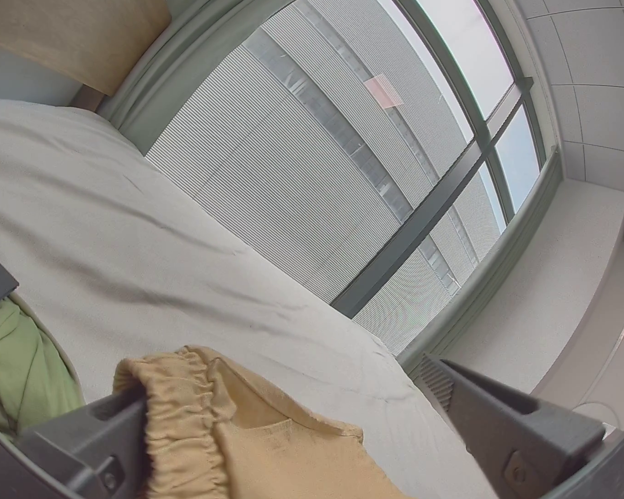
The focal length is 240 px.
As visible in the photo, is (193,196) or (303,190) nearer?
(193,196)

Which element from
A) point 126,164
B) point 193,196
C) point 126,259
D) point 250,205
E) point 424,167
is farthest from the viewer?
point 424,167

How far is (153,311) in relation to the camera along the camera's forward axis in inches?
11.19

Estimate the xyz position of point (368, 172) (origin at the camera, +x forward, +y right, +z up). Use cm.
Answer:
(127.8, 31.6, 43.2)

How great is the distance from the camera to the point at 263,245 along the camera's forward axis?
1209 mm

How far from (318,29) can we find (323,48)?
0.358ft

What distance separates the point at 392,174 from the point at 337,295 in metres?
0.824

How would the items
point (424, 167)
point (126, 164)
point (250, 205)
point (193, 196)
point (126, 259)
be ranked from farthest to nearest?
point (424, 167) → point (250, 205) → point (193, 196) → point (126, 164) → point (126, 259)

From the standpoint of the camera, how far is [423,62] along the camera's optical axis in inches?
44.94

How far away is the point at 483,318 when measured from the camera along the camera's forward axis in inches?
70.80

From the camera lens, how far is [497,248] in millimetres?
1656

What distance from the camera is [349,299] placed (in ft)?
4.805

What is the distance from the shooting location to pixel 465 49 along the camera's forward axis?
1180 mm

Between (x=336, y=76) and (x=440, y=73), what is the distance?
2.624 ft

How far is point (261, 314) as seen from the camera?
55.3 cm

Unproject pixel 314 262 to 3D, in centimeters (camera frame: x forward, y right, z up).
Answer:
(136.3, 1.4, -7.6)

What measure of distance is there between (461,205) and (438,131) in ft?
1.759

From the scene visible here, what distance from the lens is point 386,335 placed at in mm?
1659

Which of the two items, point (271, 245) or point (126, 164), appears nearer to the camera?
point (126, 164)

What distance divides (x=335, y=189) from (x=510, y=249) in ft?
5.521

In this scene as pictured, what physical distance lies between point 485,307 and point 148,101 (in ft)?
8.836

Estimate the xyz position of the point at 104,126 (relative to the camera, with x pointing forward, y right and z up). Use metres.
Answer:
(0.595, -0.725, 0.426)
